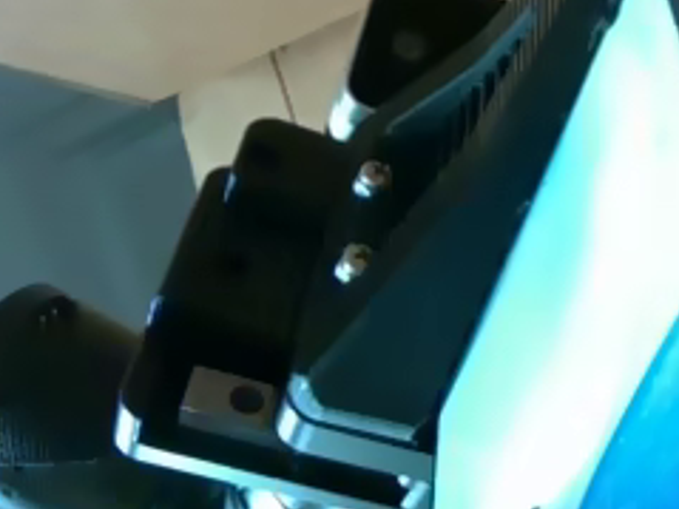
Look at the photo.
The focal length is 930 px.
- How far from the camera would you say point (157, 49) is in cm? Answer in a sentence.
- The depth of point (157, 49) is 85.6 cm.
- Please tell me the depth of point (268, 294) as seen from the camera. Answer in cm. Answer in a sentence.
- From the viewpoint of this photo, point (268, 294) is 17.8 cm away.
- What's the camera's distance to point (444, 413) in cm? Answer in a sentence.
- The distance between the lens and point (444, 413) is 14.7 cm.
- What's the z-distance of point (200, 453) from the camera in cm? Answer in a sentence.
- Point (200, 453) has a depth from the camera of 16.5 cm.
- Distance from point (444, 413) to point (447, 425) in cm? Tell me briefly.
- Straight-line distance, point (447, 425) to point (444, 413): 0.2 cm.
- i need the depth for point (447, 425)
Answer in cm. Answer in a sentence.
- The depth of point (447, 425) is 14.6 cm.
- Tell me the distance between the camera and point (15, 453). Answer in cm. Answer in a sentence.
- The camera is separated from point (15, 453) by 22.7 cm.
